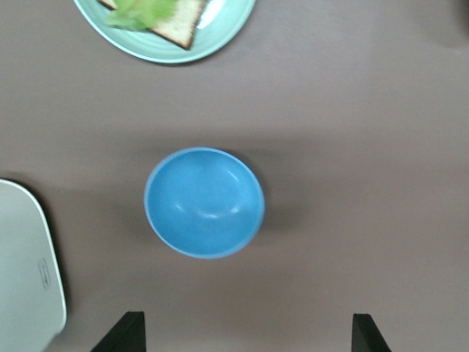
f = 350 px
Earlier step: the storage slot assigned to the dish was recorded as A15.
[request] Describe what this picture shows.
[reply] A top-down view of a grayish-brown surface with an empty blue bowl, a pale green plate holding bread and something leafy green, a pale rounded object at the left edge, and dark gripper fingers at the bottom.
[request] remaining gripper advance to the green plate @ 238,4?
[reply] About 9.5 in
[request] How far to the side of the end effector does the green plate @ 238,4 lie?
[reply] 1.1 in to the left
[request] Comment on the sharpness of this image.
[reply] Slightly soft and a bit grainy
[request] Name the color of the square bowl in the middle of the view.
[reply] The bowl in the middle is round, not square, and it is blue.
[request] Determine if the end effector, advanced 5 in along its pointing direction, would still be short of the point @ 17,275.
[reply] Yes
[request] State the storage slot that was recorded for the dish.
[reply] A15
